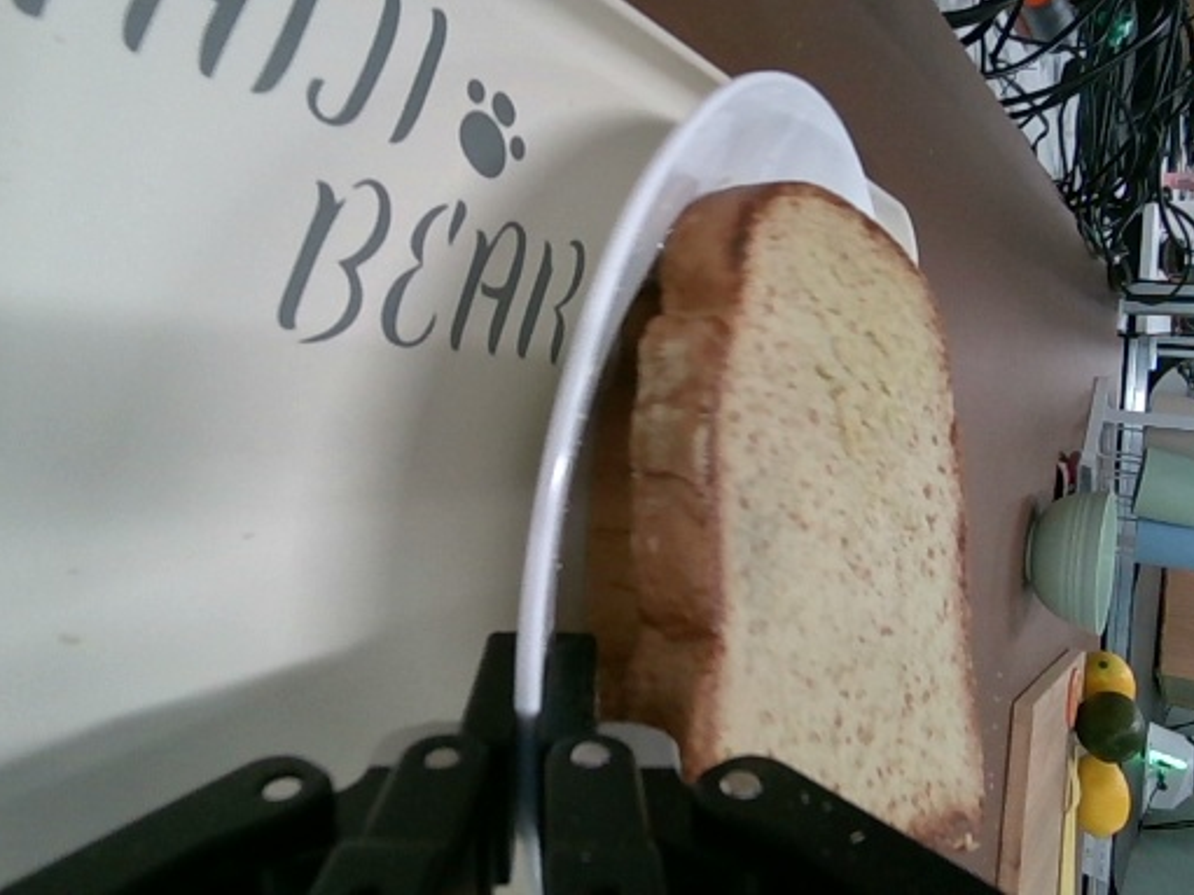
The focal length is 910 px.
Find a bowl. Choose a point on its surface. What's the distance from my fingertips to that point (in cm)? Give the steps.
Where the fingertips would meet: pixel (541, 687), depth ~ 16.4 cm
Bowl: pixel (1071, 538), depth ~ 73.7 cm
Forward = object depth - fingertip depth = 73.7 - 16.4 = 57.3 cm
Right of the fingertips ~ 39.8 cm
Down from the fingertips ~ 9.7 cm
Straight-line distance = sqrt(forward**2 + right**2 + down**2) = sqrt(57.3**2 + 39.8**2 + 9.7**2) = 70.4 cm
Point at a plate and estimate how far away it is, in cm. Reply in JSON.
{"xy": [765, 129], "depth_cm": 20.2}
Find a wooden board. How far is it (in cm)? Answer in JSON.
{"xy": [1040, 755], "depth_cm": 78.5}
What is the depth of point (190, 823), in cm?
10.2
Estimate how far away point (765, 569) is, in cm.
16.3
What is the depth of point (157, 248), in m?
0.132
